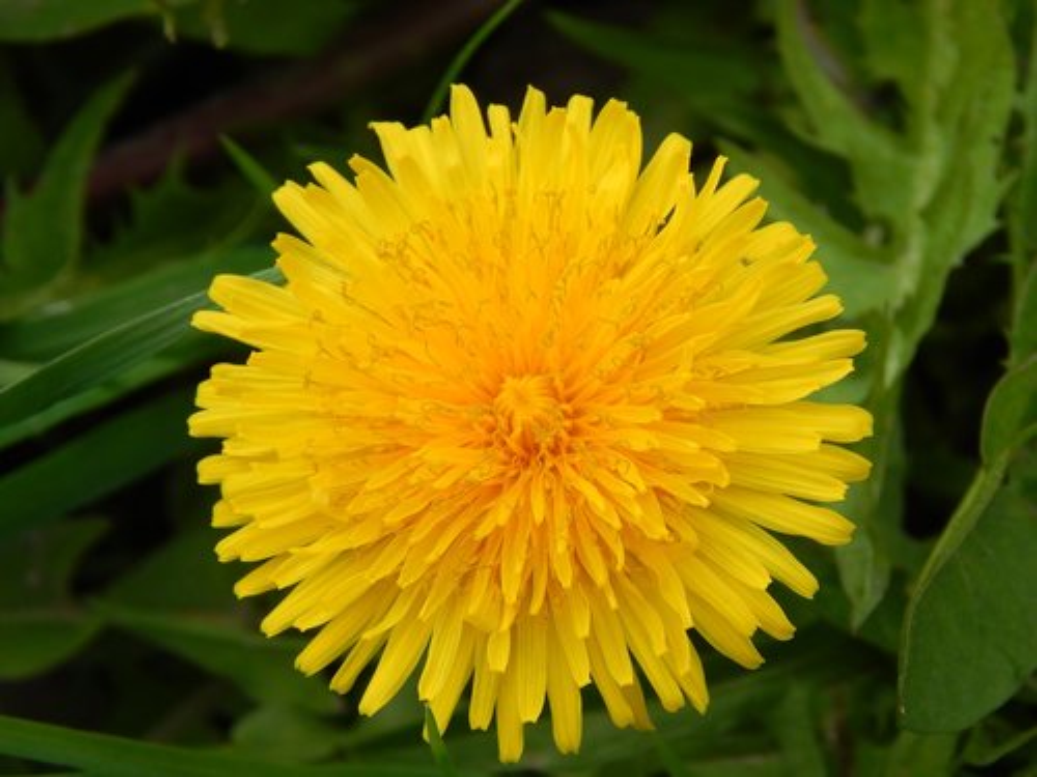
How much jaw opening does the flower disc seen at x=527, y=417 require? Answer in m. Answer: 0.041 m
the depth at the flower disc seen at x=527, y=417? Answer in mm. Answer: 124 mm
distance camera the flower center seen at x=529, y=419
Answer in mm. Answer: 124 mm
